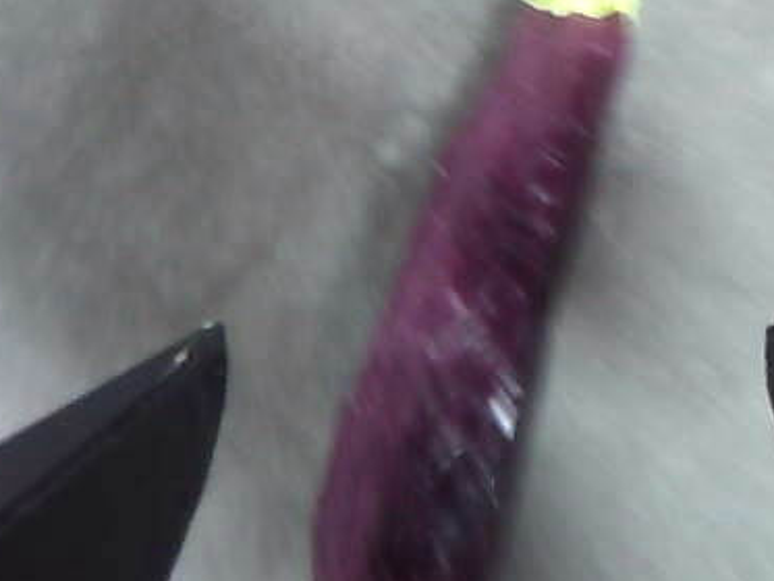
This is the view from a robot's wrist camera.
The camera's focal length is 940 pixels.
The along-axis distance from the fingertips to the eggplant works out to 6.8 cm.
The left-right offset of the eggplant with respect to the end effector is 0.3 cm to the left.
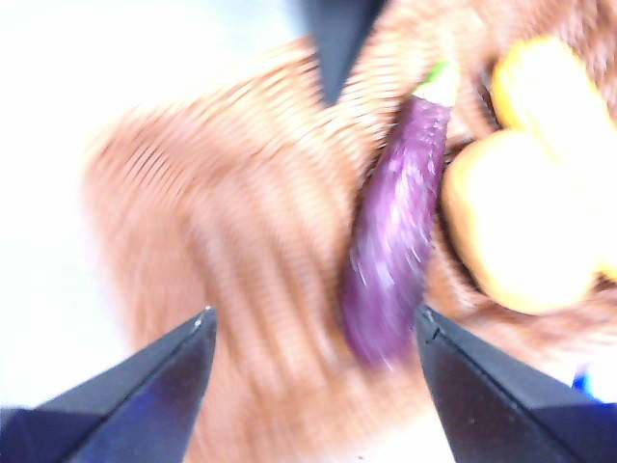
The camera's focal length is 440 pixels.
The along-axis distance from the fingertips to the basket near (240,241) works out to 10.0 cm.
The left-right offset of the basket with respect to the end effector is 4.0 cm to the left.
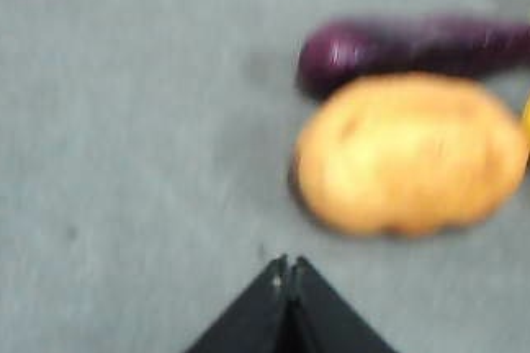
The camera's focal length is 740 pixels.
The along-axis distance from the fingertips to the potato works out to 13.8 cm.
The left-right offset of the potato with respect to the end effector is 4.5 cm to the right.
